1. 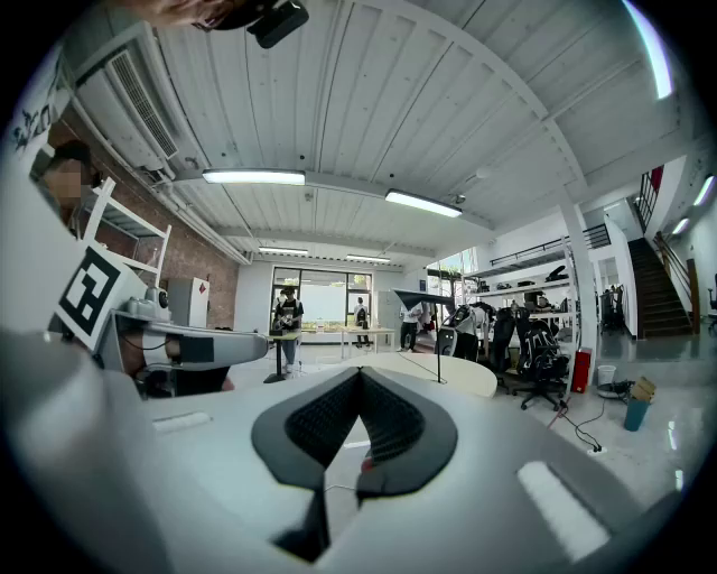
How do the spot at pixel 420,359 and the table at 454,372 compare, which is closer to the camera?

table at 454,372

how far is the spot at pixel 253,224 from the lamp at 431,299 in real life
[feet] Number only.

10.9

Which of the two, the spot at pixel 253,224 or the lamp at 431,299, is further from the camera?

spot at pixel 253,224

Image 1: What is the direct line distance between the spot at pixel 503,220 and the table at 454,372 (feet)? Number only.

9.2

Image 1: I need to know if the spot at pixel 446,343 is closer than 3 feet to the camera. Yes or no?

no

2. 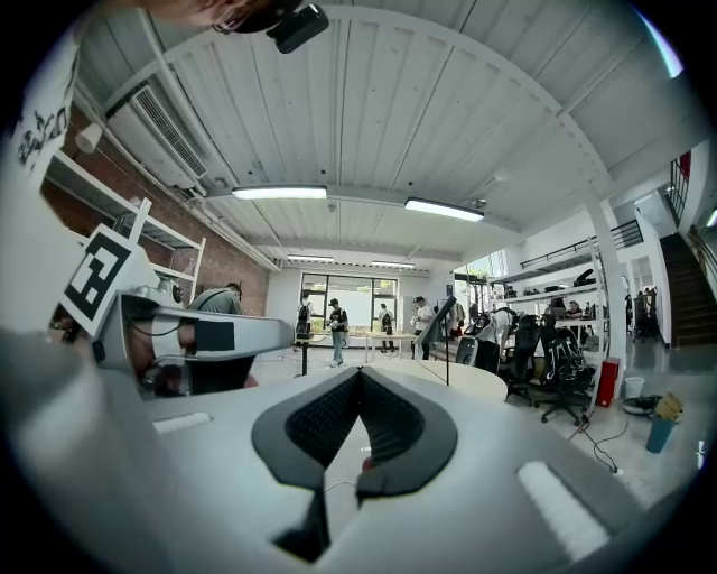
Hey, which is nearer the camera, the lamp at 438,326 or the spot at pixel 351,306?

lamp at 438,326

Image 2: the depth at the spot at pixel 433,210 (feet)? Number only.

5.6

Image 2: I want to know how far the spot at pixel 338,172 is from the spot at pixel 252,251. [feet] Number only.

8.5

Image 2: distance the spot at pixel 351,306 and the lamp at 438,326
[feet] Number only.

12.1

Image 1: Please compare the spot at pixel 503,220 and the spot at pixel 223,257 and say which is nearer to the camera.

spot at pixel 503,220

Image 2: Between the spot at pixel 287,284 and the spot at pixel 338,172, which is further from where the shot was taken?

spot at pixel 287,284

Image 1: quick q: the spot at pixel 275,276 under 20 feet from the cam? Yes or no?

yes

